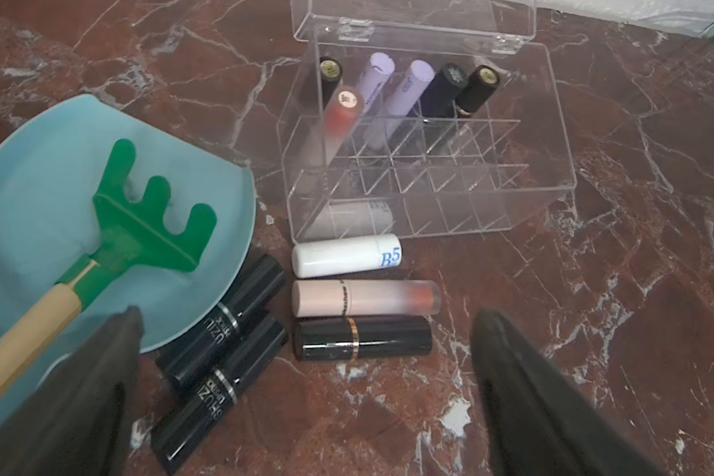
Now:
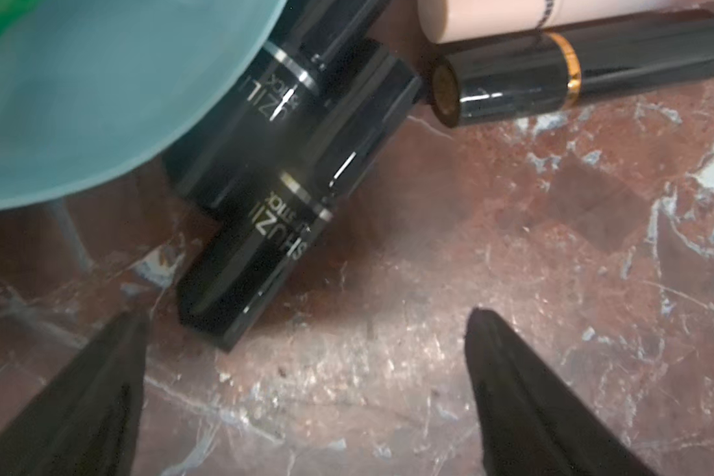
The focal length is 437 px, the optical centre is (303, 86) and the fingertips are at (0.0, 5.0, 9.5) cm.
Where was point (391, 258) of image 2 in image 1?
[266, 449]
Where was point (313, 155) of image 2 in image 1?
[233, 364]
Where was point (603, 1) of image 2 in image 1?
[371, 306]
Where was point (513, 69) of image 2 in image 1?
[328, 333]
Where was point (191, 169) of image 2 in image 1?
[173, 360]
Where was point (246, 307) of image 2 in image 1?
[184, 442]
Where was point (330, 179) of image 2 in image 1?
[238, 378]
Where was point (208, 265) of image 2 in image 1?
[168, 420]
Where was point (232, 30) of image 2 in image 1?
[202, 296]
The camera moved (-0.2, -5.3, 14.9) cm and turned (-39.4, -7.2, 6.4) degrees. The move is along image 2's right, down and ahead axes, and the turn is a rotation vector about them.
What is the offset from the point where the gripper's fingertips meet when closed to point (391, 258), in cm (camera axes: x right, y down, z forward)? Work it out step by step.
Match in image 1: (266, 449)
Lens distortion: small, but non-square pixels can throw off triangulation
Depth by eye ≈ 12.2 cm
Right of the camera ≈ 2.4 cm
Down from the camera ≈ 4.5 cm
From the fingertips = (right, down, depth) − fingertips = (2.4, 4.5, 12.2) − (0.0, 5.0, 9.5) = (2.4, -0.5, 2.7) cm
Is that point where the fingertips would close? no
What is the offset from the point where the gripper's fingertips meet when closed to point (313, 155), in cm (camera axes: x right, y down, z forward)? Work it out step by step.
Match in image 1: (233, 364)
Lens distortion: small, but non-square pixels can throw off triangulation
Depth by eye ≈ 10.2 cm
Right of the camera = (x − centre x) × depth / focal length = (313 − 303) × 10.2 / 437 = 0.2 cm
Down from the camera = (y − centre y) × depth / focal length = (155 − 86) × 10.2 / 437 = 1.6 cm
From the fingertips = (right, down, depth) − fingertips = (0.2, 1.6, 10.2) − (0.0, 5.0, 9.5) = (0.2, -3.4, 0.7) cm
Is that point where the fingertips would close? no
